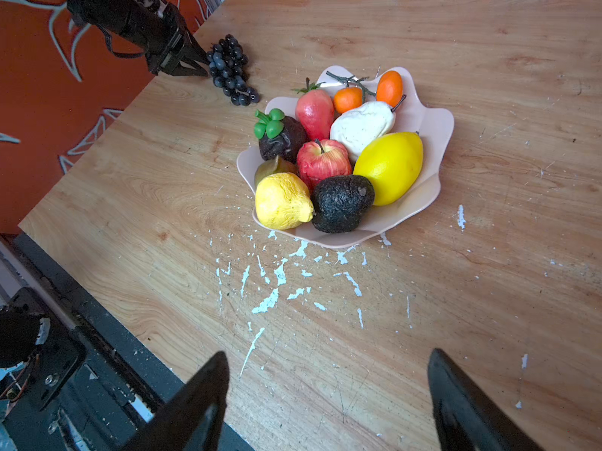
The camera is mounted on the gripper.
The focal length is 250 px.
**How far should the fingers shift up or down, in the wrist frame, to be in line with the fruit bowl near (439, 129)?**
up: 4 cm

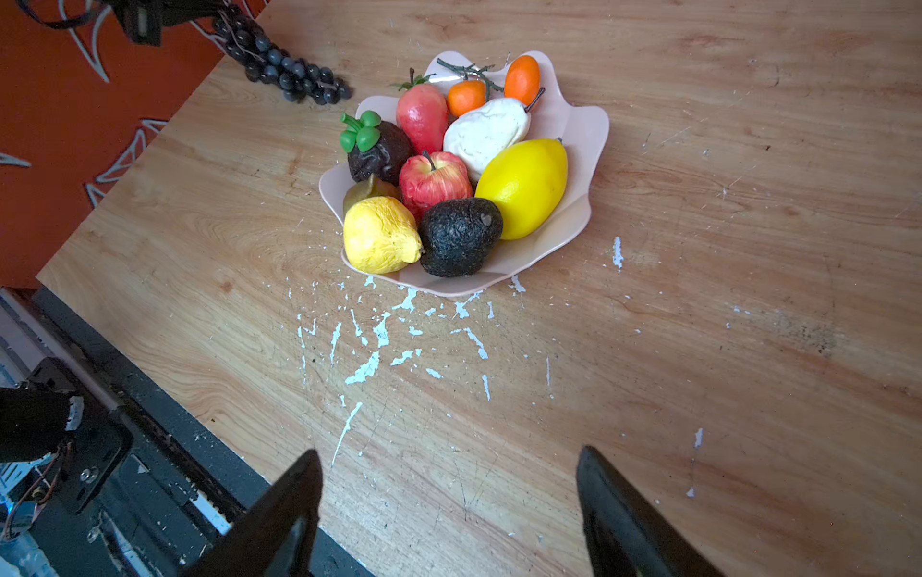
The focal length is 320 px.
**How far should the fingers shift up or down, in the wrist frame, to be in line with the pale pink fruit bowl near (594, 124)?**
up: 7 cm

